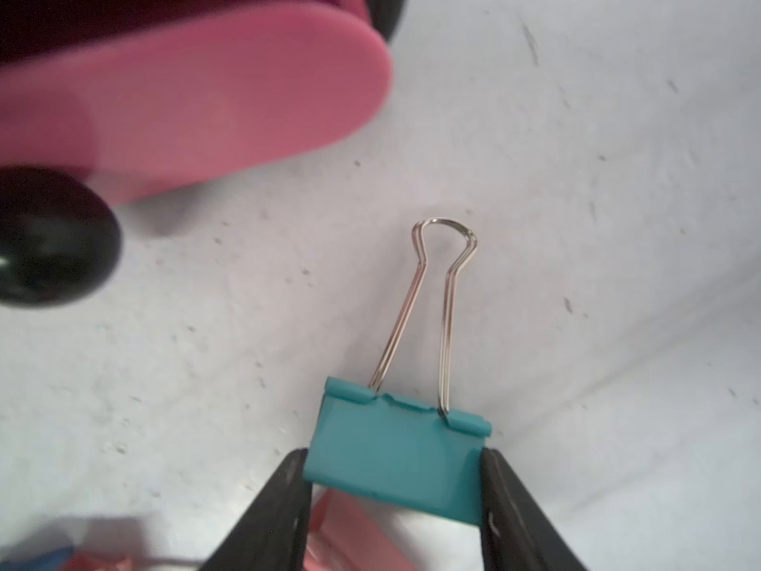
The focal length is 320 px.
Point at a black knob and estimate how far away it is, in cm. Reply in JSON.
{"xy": [33, 229], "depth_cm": 6.4}
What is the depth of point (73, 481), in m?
0.101
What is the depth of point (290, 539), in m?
0.078
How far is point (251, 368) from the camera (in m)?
0.104
